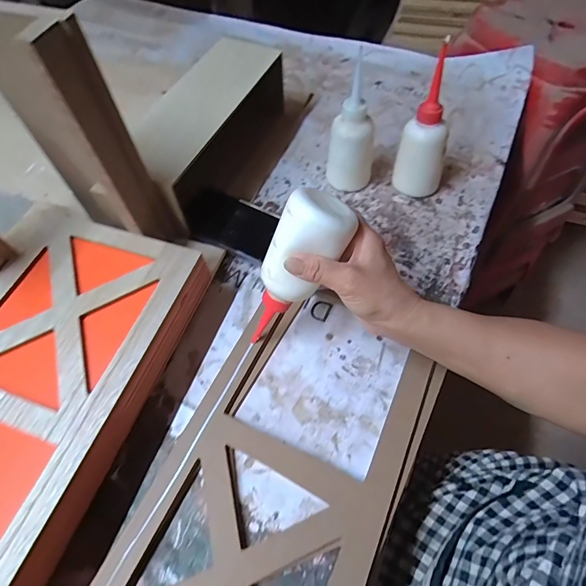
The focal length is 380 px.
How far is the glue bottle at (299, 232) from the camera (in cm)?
35.7
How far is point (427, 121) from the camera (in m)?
0.441
